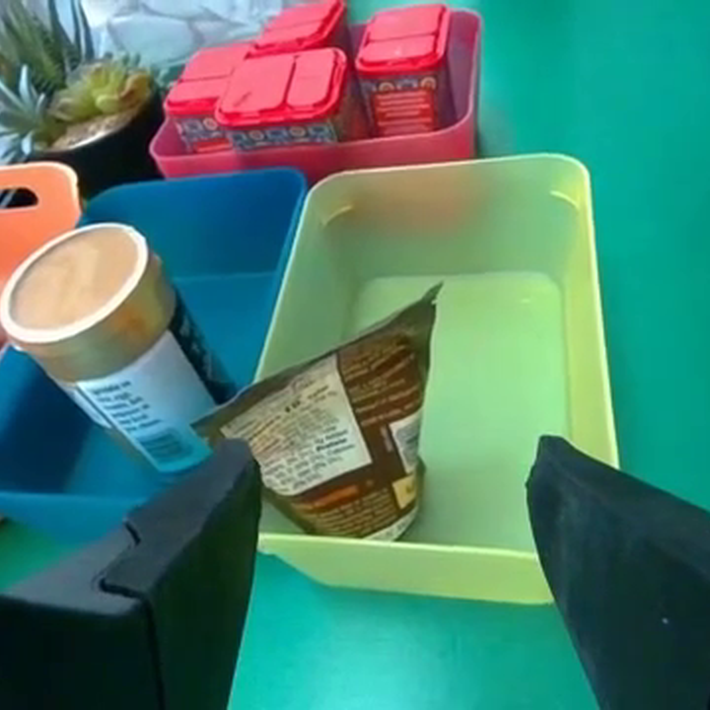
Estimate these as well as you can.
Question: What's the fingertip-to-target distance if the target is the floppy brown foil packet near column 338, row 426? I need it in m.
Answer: Straight-line range from the fingertips to the floppy brown foil packet near column 338, row 426: 0.118 m.

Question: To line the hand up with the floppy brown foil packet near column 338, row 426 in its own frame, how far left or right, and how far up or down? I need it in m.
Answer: Aligning the claw with the floppy brown foil packet near column 338, row 426 in the tool frame takes 0.009 m left and 0.044 m down.

